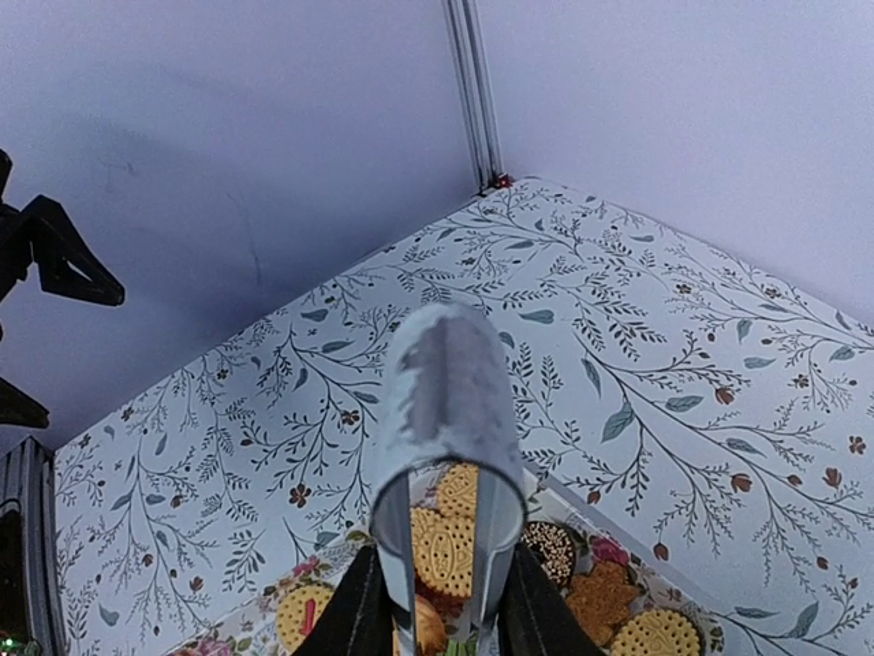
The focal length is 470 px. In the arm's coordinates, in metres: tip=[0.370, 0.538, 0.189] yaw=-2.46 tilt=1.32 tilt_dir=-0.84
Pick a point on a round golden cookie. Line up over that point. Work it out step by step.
Round golden cookie: pixel (657, 632)
Spot straight below the gripper: (445, 563)
Error right in the picture: about 0.081 m
Error up in the picture: about 0.004 m
Picture right, in the arm's axes = (cos(yaw), sin(yaw)) = (cos(-2.46), sin(-2.46)) = (-0.777, -0.630)
Picture up, in the arm's axes = (-sin(yaw), cos(yaw)) = (0.630, -0.777)
Move = error right * picture right + error up * picture up = 0.081 * (-0.777, -0.630) + 0.004 * (0.630, -0.777) = (-0.060, -0.054) m
New position = tip + move = (0.370, 0.538) + (-0.060, -0.054) = (0.310, 0.484) m
Length of the move = sqrt((-0.060)^2 + (-0.054)^2) = 0.081 m
Lined up before the move (within 0.02 m)? 0.081 >= 0.02, so no
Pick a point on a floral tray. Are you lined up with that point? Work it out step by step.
Floral tray: pixel (247, 632)
Spot straight below the gripper: (445, 563)
Error right in the picture: about -0.160 m
Error up in the picture: about 0.020 m (measured in the arm's xy plane; from this camera angle, the point appears below the landing spot)
Picture right, in the arm's axes = (cos(yaw), sin(yaw)) = (cos(-2.46), sin(-2.46)) = (-0.777, -0.630)
Picture up, in the arm's axes = (-sin(yaw), cos(yaw)) = (0.630, -0.777)
Move = error right * picture right + error up * picture up = -0.160 * (-0.777, -0.630) + 0.020 * (0.630, -0.777) = (0.137, 0.085) m
New position = tip + move = (0.370, 0.538) + (0.137, 0.085) = (0.507, 0.623) m
Length of the move = sqrt(0.137^2 + 0.085^2) = 0.161 m
Lined up (within 0.02 m)? 0.161 >= 0.02, so no
